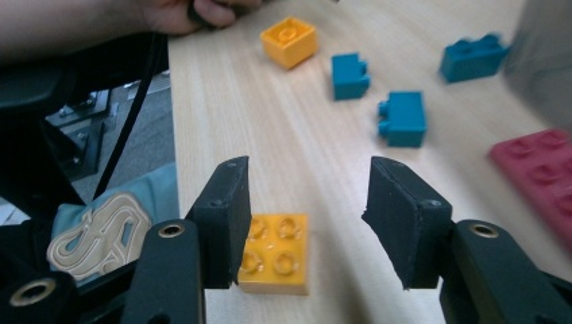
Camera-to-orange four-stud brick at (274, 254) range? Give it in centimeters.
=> 12.5
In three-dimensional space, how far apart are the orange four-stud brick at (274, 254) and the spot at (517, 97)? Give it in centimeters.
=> 16.9
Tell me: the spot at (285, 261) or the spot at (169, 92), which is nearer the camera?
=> spot at (285, 261)
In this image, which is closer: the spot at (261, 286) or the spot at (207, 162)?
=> spot at (261, 286)
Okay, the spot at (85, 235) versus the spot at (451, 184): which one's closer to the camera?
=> spot at (451, 184)
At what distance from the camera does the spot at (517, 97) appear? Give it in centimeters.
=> 17.2
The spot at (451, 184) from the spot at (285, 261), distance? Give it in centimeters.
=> 9.5
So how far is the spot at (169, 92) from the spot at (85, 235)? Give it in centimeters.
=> 123.4
